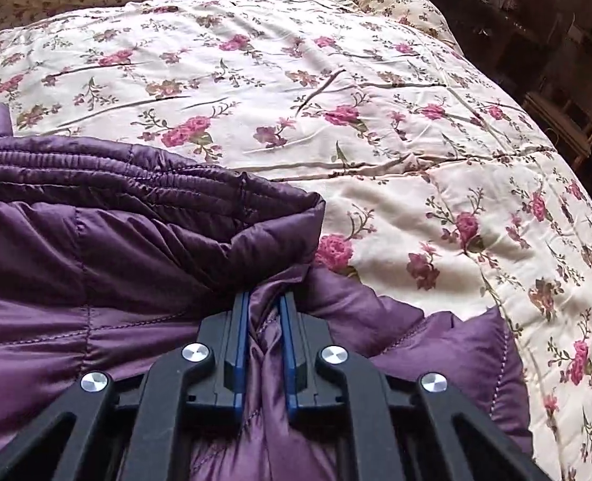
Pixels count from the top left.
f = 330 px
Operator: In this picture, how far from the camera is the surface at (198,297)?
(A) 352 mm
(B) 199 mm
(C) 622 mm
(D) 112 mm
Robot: (D) 112 mm
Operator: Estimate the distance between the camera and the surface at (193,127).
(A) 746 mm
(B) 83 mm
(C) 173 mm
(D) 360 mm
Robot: (C) 173 mm
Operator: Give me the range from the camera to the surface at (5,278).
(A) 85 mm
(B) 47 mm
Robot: (A) 85 mm
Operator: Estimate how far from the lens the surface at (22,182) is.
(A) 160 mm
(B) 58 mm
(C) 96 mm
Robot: (C) 96 mm
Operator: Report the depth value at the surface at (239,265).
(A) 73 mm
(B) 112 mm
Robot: (B) 112 mm
